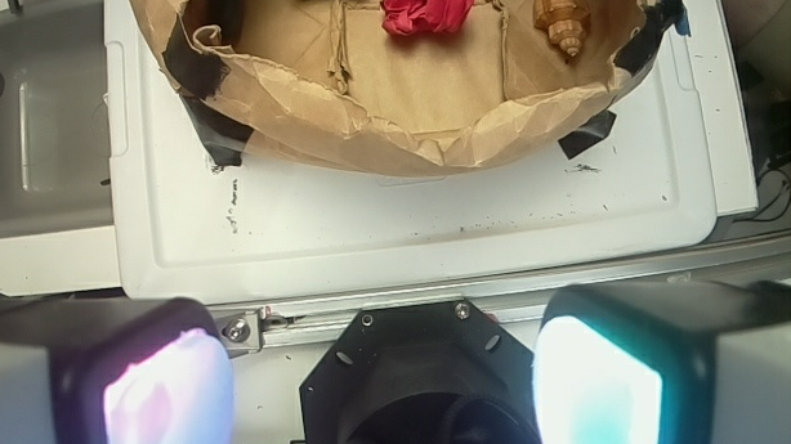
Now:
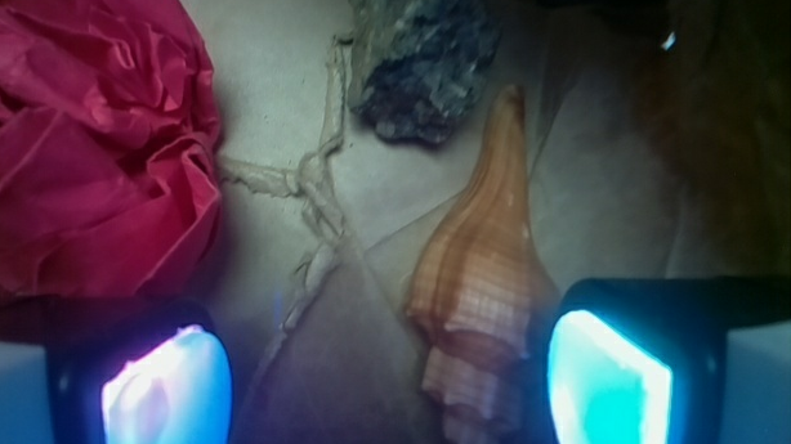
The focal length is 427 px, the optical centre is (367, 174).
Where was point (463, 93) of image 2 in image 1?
out of view
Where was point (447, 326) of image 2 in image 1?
[551, 10]
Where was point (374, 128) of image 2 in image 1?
out of view
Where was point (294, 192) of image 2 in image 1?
[488, 0]
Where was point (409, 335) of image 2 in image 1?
[540, 31]
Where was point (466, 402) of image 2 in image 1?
[565, 30]
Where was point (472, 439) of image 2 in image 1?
[571, 41]
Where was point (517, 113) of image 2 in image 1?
out of view
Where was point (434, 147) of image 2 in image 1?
out of view
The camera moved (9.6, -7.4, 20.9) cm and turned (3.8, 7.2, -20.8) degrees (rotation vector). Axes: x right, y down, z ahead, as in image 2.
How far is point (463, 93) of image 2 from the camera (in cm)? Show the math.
Match in image 1: out of view, so can't triangulate
Depth ~ 8.8 cm
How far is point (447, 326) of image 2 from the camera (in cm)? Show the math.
Match in image 1: (551, 10)
Lens distortion: small
With the camera's turn undone = (551, 10) rotated by (-3.8, -7.2, 20.8) degrees = (526, 109)
Parallax in y = 109 - 326 = -217 px
Pixels from centre = 109 - 174 = -65 px
Depth = (focal length * move down - pixels from centre * move ahead) / parallax = (427 * (-7.4) - (-65) * 20.9) / (-217) = (-3159.8 - (-1358.5)) / (-217) = -1801.3 / (-217) = 8.3 cm
